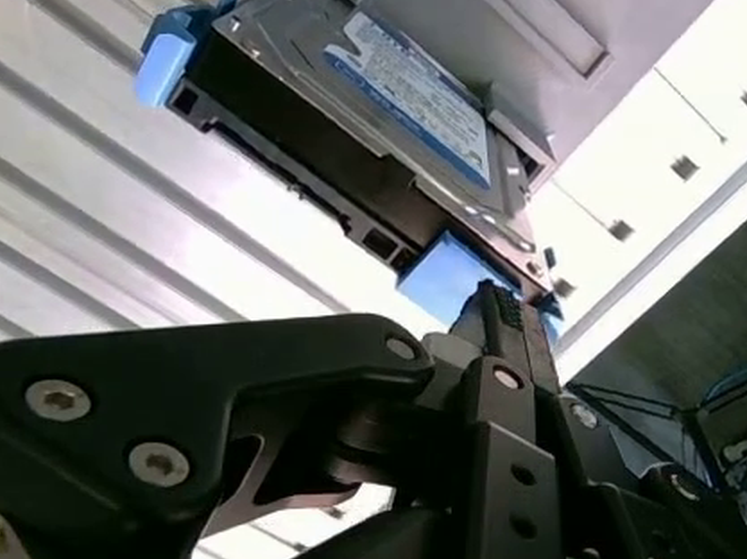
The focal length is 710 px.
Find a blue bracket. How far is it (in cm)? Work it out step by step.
Position in the image: (183, 27)
Edges: (152, 21), (195, 51)
Size in the image = √((195 − 152)² + (51 − 21)²) = 52 px
Real size ≈ 1.1 cm
Distance = focal length × real size ÷ size in the image = 710 × 1.1 ÷ 52 = 15.0 cm
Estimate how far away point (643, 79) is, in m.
0.300
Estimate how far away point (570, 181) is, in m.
0.325
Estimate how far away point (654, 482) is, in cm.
11.5
